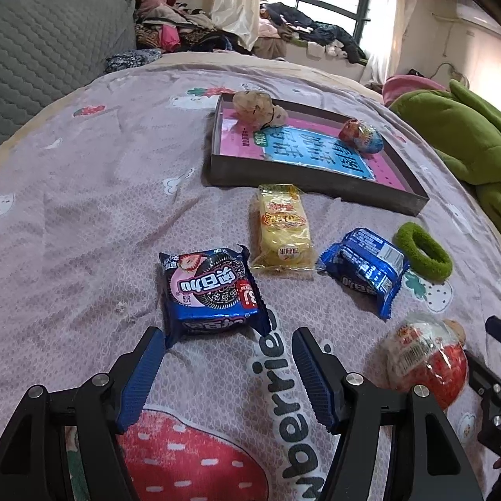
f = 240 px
**So which is further, the cookie packet or the yellow wafer pack?**
the yellow wafer pack

**Across, is the yellow wafer pack bigger than 10 centimetres? Answer yes or no.**
no

